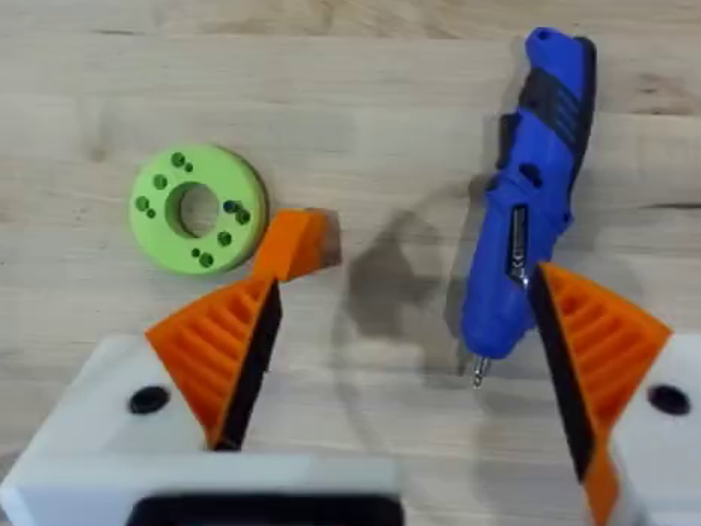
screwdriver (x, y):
[522, 204]
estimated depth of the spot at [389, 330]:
379mm
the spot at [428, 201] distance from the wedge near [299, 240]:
103mm
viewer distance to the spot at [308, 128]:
379mm
